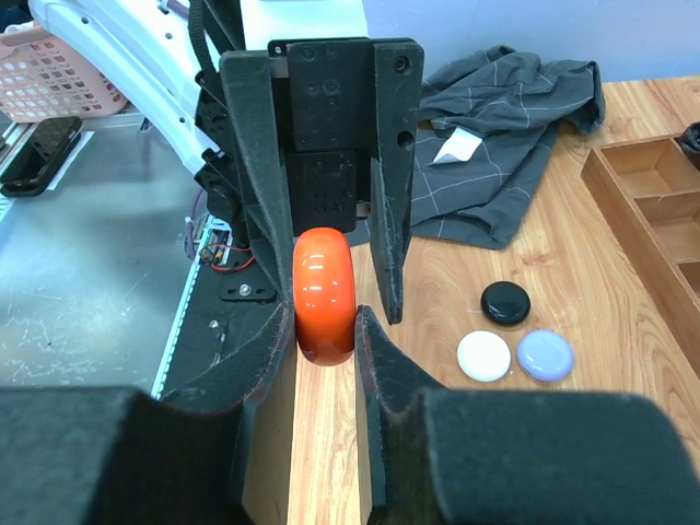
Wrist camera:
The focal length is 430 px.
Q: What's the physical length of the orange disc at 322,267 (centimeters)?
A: 4.5 cm
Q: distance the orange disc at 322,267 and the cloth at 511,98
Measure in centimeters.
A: 52.0 cm
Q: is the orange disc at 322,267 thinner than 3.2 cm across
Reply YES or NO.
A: YES
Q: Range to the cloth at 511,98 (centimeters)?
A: 55.2 cm
